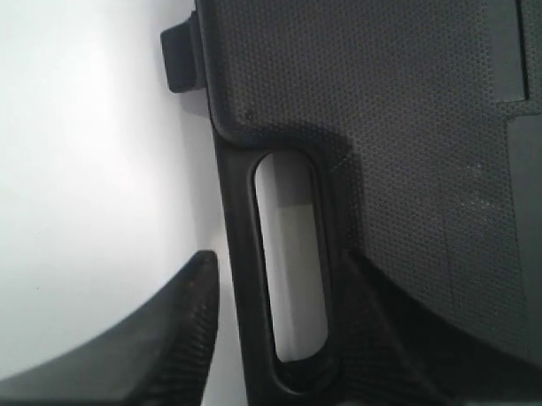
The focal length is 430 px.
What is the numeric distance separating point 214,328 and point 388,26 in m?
0.115

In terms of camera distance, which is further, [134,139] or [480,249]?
[134,139]

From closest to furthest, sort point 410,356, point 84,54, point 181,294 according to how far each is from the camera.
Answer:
point 410,356, point 181,294, point 84,54

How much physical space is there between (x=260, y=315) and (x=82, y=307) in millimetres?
94

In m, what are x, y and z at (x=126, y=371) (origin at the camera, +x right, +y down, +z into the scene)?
(-0.020, 0.023, 0.062)

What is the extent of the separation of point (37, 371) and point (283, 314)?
0.162 meters

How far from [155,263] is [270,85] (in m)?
0.108

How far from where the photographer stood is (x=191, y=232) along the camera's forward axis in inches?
8.30

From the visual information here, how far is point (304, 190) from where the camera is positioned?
0.212 metres

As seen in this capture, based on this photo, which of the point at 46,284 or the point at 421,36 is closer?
the point at 421,36

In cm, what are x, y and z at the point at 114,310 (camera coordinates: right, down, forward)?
(-7.4, 5.1, 21.2)

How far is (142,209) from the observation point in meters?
0.208

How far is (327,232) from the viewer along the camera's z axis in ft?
0.532

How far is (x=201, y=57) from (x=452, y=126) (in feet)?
0.308

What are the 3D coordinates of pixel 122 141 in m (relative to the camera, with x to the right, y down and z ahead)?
(-0.070, -0.029, 0.205)

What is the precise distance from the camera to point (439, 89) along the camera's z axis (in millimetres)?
152

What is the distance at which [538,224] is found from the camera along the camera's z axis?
0.160 metres

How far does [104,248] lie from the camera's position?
0.209 meters

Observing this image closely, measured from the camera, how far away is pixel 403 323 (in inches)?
3.14

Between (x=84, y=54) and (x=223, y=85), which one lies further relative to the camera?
(x=84, y=54)

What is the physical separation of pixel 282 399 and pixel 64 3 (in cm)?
19.5

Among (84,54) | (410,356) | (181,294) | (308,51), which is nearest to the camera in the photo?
(410,356)

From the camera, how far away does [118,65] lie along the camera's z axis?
0.201 metres
